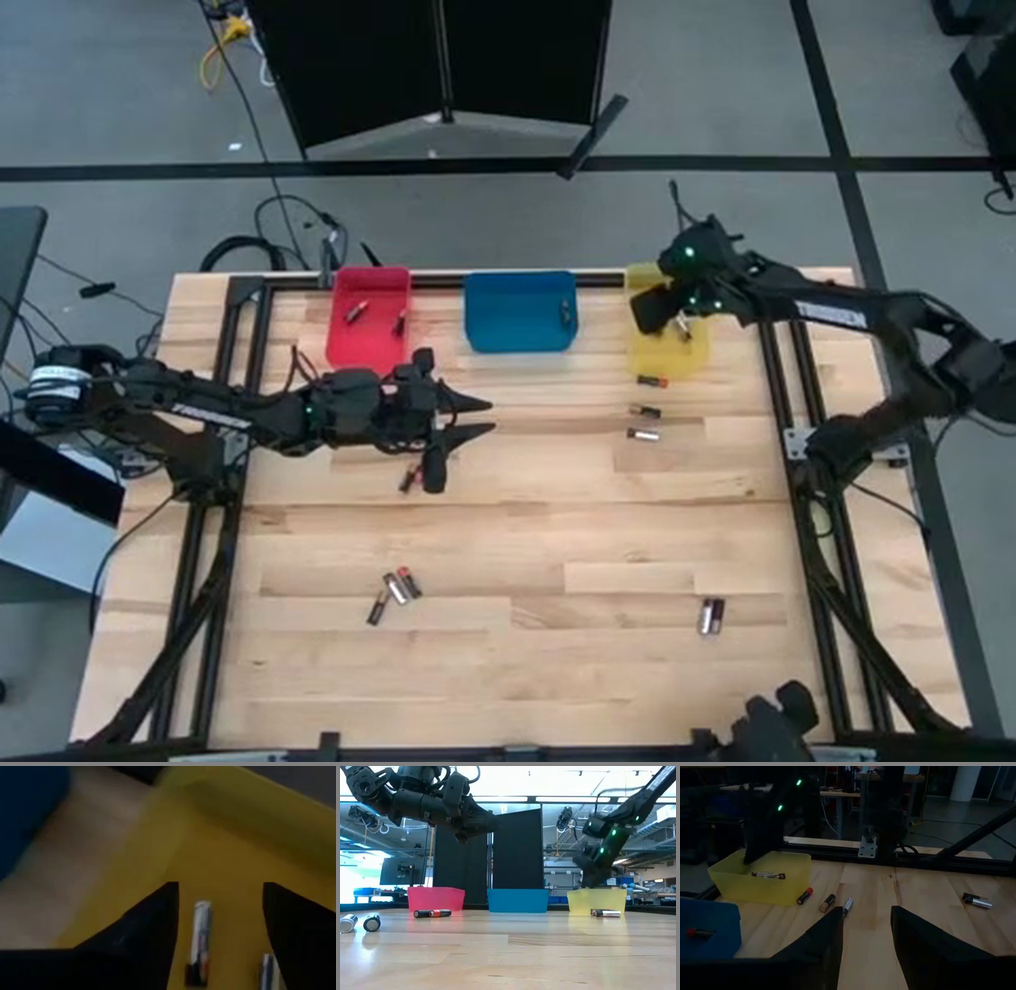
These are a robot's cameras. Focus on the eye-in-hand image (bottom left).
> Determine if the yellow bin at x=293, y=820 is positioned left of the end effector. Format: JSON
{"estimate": false}
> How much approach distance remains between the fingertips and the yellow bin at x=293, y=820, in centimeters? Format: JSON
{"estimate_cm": 4.9}
